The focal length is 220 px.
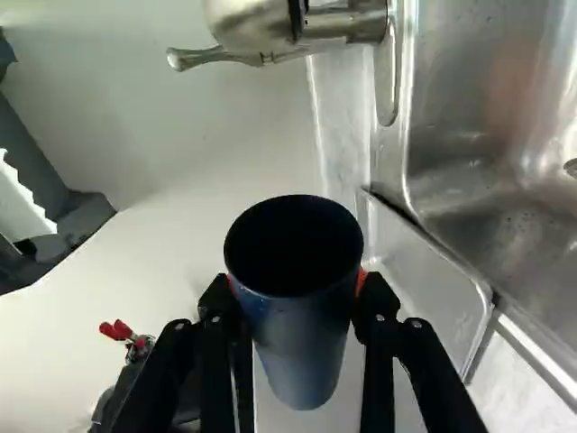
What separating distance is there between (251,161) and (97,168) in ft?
0.916

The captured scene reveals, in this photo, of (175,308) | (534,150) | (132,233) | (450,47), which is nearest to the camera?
(450,47)

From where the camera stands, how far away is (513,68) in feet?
0.864

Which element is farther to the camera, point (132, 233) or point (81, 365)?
point (81, 365)

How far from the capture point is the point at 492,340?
0.793ft

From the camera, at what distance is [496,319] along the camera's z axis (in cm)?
23.1

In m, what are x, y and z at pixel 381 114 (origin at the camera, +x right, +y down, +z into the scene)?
(0.132, -0.172, 0.336)

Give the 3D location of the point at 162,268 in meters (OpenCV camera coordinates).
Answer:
(-0.330, 0.108, 0.527)

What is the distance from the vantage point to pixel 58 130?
35.2cm

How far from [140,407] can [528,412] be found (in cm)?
35.5

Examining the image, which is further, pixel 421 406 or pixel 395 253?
pixel 395 253

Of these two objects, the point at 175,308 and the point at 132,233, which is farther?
the point at 175,308

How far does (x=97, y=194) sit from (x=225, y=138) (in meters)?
0.268

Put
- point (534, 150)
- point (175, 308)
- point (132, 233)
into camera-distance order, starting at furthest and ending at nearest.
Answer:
point (175, 308) → point (132, 233) → point (534, 150)

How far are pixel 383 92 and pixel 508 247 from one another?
26.0cm

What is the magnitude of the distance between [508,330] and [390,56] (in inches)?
13.62

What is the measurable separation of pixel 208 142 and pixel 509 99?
468 millimetres

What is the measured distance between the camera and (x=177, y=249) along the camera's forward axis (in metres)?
0.508

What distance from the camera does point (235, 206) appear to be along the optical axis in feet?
1.573

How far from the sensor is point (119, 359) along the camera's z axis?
666 mm

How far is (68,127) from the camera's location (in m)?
0.353

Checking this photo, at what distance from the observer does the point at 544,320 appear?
0.185m

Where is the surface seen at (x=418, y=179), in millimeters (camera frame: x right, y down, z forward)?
(188, -70, 334)
